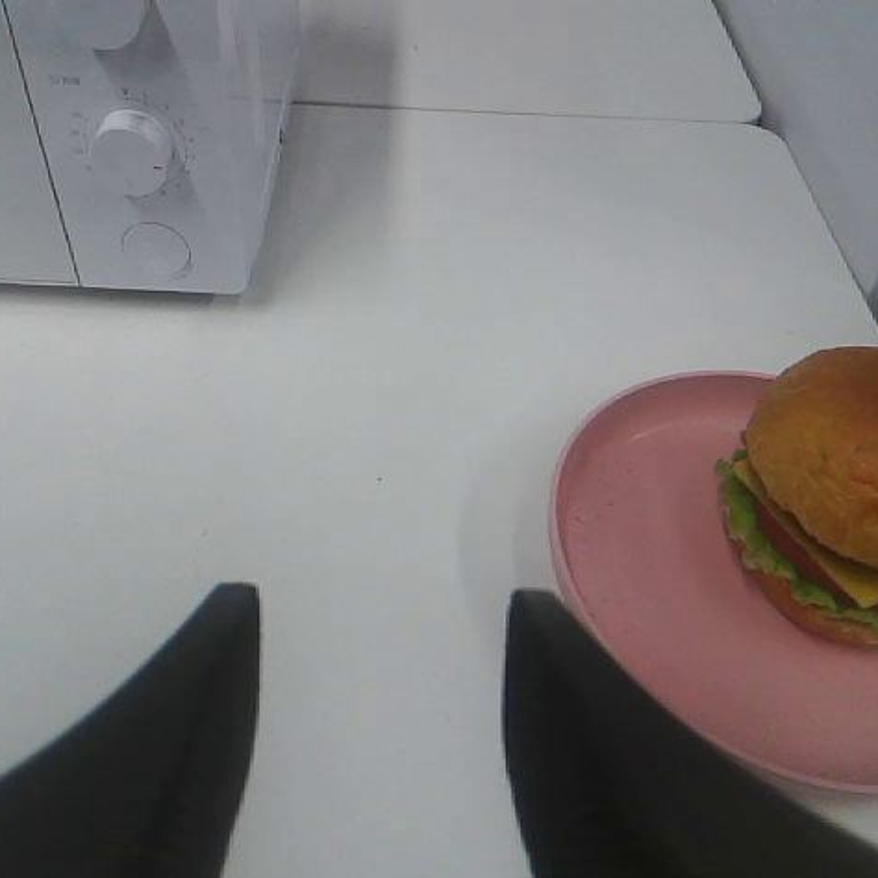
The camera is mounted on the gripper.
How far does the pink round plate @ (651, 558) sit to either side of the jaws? For the pink round plate @ (651, 558): 12 cm to the right.
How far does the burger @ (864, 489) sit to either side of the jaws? For the burger @ (864, 489): 17 cm to the right.
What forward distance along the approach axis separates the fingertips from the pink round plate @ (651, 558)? Roughly 26 cm.
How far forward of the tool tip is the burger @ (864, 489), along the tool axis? 19 cm along the approach axis.
